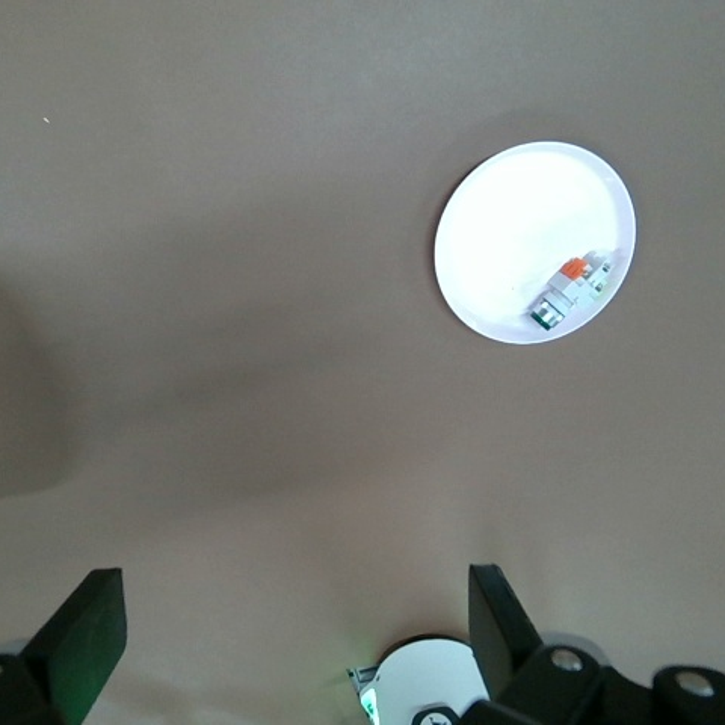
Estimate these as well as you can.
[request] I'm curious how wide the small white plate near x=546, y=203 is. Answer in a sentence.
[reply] For the small white plate near x=546, y=203, the width is 7.3 in.
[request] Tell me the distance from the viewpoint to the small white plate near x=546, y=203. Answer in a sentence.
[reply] Measured from the camera, the small white plate near x=546, y=203 is 21.0 in away.
